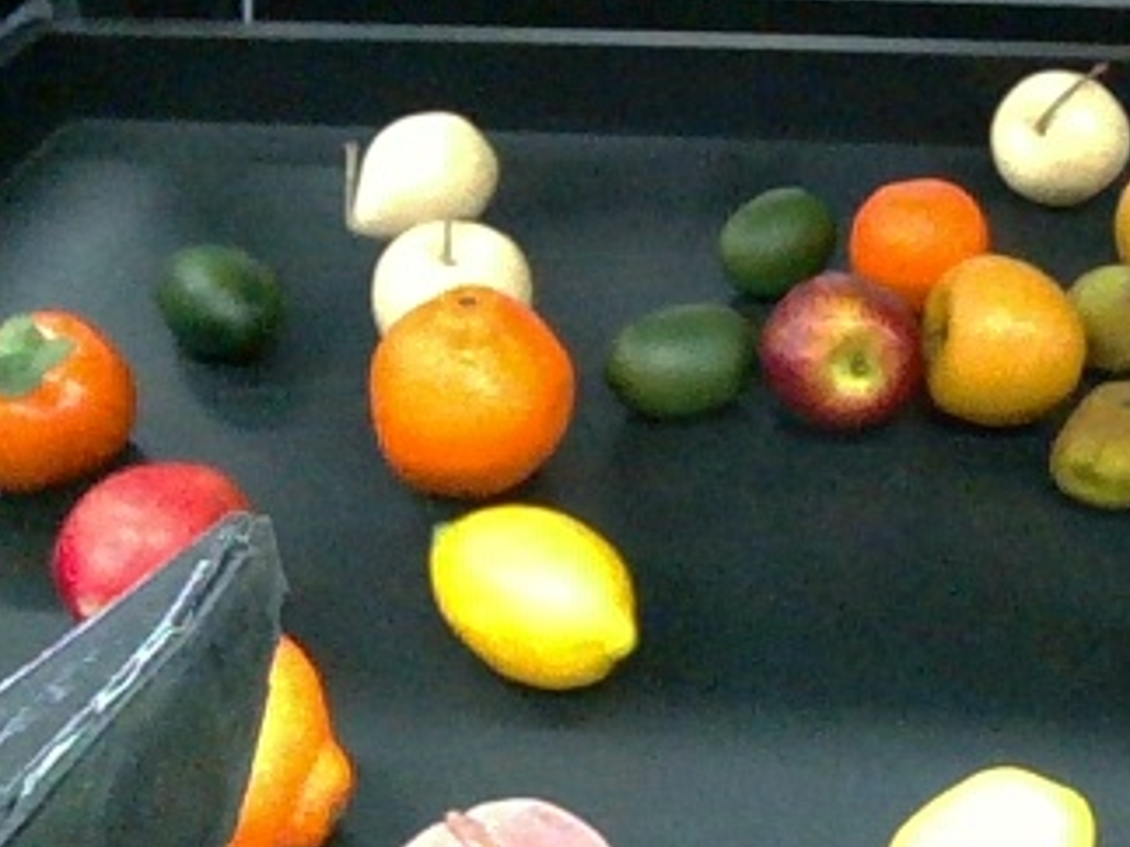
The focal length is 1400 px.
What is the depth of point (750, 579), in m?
0.66
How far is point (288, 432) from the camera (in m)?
0.74
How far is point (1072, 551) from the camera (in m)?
0.67
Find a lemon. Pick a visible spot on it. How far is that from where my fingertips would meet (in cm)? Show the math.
Where the fingertips would meet: pixel (861, 571), depth ~ 10.0 cm
Lemon: pixel (537, 593), depth ~ 56.9 cm
Ahead = object depth - fingertip depth = 56.9 - 10.0 = 46.9 cm
Right of the fingertips ~ -9.6 cm
Down from the fingertips ~ 11.4 cm
Straight-line distance = sqrt(ahead**2 + right**2 + down**2) = sqrt(46.9**2 + (-9.6)**2 + 11.4**2) = 49.2 cm
